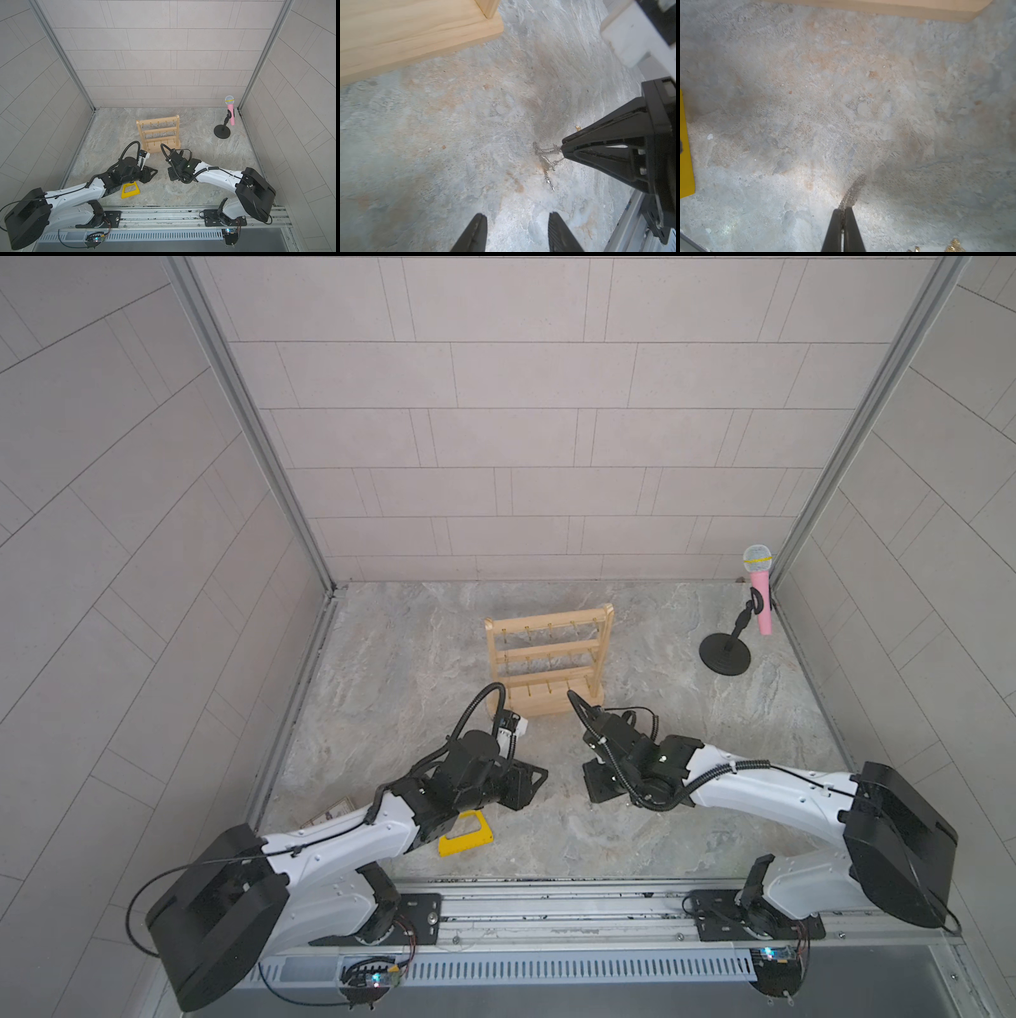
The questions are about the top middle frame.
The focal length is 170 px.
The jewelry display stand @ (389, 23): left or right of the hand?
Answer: Left.
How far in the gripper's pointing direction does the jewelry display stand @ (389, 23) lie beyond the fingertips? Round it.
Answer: 12 centimetres.
